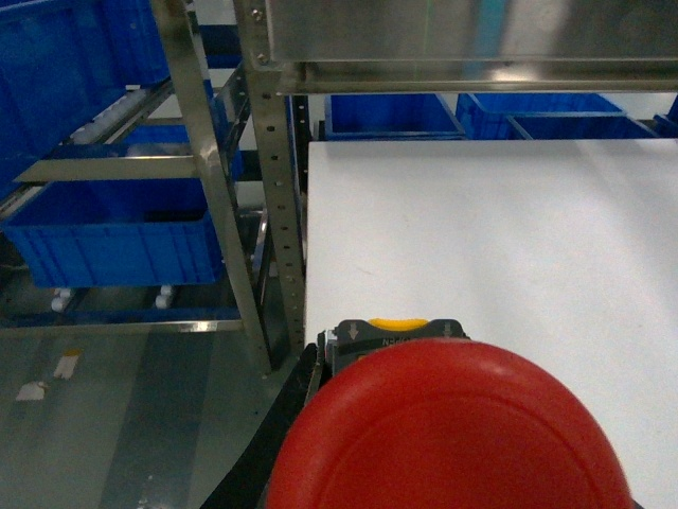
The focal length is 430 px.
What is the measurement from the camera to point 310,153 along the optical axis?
1.698 ft

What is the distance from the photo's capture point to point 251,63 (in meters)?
0.532

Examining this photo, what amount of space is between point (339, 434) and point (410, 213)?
39.3cm

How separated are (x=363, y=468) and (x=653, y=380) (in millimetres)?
344

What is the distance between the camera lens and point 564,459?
63 millimetres

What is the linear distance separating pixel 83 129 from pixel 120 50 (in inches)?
8.03

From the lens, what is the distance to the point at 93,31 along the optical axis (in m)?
0.718

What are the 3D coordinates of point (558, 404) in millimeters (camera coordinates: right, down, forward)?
(32, 21, 66)

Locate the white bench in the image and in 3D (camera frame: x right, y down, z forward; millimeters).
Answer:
(510, 222), at (165, -45, 437)

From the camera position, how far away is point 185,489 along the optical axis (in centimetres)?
95.2

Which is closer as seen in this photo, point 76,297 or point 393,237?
point 393,237

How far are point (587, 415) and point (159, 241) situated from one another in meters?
0.999

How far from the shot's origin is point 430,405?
0.068 meters

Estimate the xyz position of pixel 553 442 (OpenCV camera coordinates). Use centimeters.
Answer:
(3.0, 2.6, 6.3)

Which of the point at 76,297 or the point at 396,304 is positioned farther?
the point at 76,297

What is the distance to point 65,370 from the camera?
3.834ft

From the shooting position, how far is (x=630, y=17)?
0.387 metres

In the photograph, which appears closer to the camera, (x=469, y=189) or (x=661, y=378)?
(x=661, y=378)
